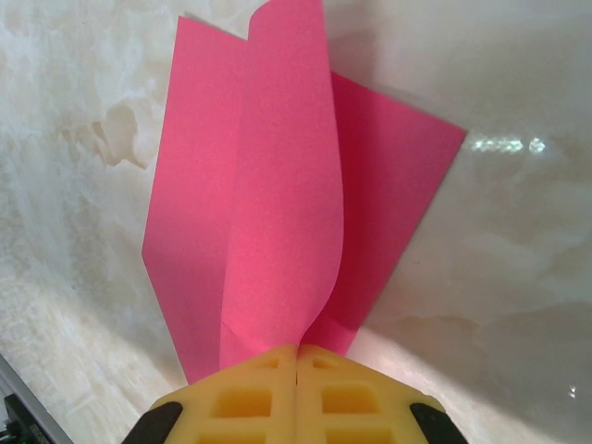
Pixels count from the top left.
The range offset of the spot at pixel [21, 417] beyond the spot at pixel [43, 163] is 158 millimetres.
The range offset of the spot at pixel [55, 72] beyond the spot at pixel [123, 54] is 39 millimetres.
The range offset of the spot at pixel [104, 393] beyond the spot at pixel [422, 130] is 162 millimetres.
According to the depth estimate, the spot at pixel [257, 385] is 70 millimetres from the camera.
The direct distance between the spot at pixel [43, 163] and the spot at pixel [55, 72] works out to 61 millimetres.
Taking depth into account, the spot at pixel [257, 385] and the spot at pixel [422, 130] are 64 millimetres apart.
